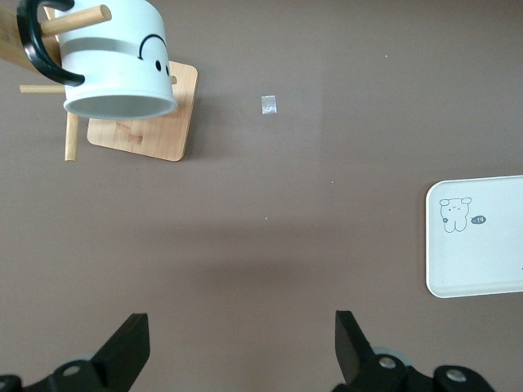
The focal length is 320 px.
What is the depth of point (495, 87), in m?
0.55
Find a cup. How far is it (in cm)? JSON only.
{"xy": [115, 75], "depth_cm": 25.5}
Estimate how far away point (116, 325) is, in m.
0.58
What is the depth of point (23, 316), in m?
0.57
